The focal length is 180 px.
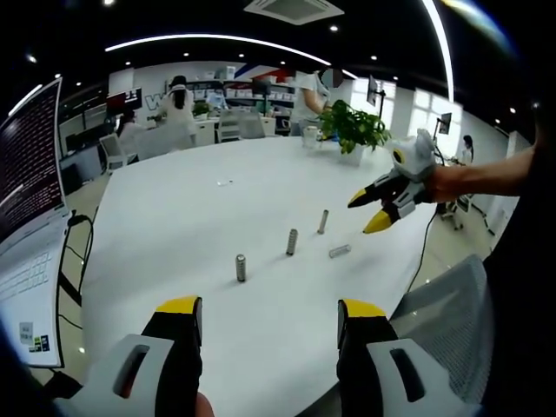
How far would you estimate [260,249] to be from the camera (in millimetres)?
360

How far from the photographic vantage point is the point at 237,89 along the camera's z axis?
455.1 cm

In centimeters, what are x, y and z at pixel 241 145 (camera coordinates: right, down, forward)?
(-19.5, -43.8, 106.6)

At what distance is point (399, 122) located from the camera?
12.859ft

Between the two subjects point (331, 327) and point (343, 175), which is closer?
point (331, 327)

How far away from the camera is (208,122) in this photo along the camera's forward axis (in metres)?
2.555

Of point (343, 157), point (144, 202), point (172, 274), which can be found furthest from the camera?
point (343, 157)

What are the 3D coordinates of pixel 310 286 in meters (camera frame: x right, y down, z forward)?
(0.063, 0.119, 0.294)

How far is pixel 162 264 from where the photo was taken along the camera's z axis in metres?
0.299

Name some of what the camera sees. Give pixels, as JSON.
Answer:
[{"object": "ceiling strip lights", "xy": [217, 36]}, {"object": "windows", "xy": [421, 108]}]

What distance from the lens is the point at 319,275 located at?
312mm

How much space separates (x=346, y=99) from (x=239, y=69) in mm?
3570

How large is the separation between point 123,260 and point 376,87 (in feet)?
8.719

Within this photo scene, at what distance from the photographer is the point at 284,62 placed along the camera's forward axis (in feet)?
14.959

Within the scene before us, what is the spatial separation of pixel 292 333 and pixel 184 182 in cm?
58.7

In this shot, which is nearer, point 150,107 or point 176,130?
point 176,130

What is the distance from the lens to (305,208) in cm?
49.8

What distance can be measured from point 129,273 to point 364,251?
0.493 metres
